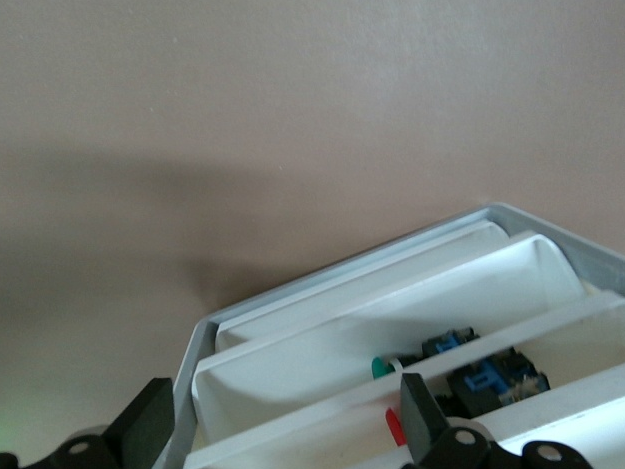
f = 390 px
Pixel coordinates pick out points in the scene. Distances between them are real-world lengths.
* **range the point at column 420, row 443 to the point at column 96, row 222:** 12 inches
* **the point at column 516, row 404 distance from lens:** 7 inches
* **camera depth of the point at column 95, row 396:** 15 inches
* **shallower of the point at column 505, row 150 and the point at column 359, row 371:** the point at column 359, row 371
* **the point at column 420, row 443/the point at column 96, row 222 closer to camera:** the point at column 420, row 443
* **viewer distance to the point at column 511, row 79:** 12 inches
* **estimated 3D distance, the point at column 359, row 371 to the point at column 511, row 79:** 10 inches
